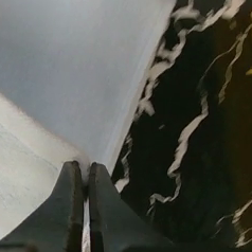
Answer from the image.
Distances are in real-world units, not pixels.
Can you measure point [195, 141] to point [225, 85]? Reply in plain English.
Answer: Taking depth into account, point [195, 141] and point [225, 85] are 4.5 cm apart.
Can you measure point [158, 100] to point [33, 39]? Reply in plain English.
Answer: Taking depth into account, point [158, 100] and point [33, 39] are 10.1 cm apart.
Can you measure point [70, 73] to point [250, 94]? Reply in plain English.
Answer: Taking depth into account, point [70, 73] and point [250, 94] are 13.0 cm apart.
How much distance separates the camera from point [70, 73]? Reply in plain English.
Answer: Relative to the camera, point [70, 73] sits at a depth of 30.0 cm.
